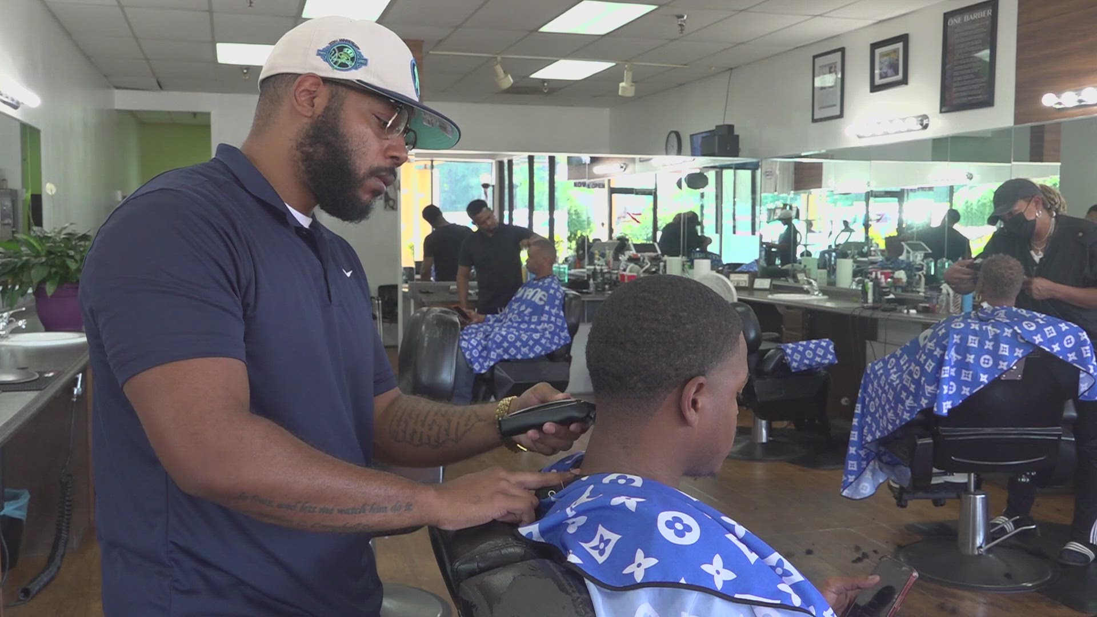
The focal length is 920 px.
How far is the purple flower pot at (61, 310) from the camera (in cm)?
356.1
